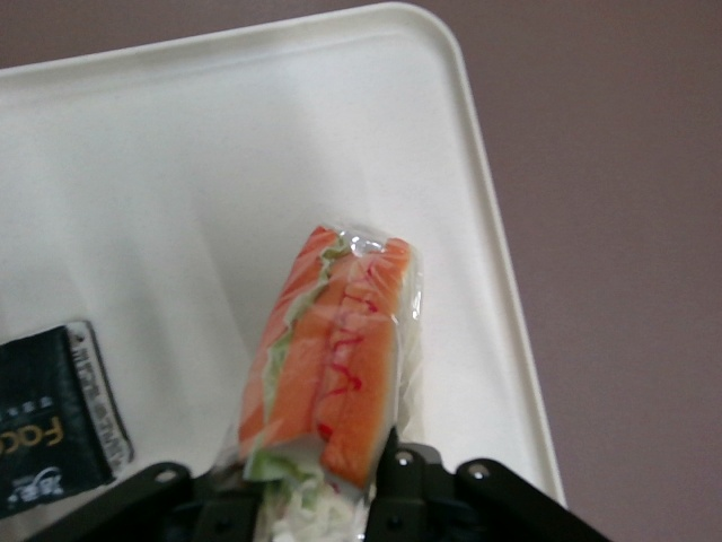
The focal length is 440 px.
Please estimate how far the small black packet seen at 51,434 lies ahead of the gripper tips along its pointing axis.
I'd say 2.6 centimetres.
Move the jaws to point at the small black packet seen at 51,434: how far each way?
12.5 centimetres to the left and 2.0 centimetres down should do it.
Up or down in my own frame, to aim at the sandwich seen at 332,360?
Go up to aim at the sandwich seen at 332,360.
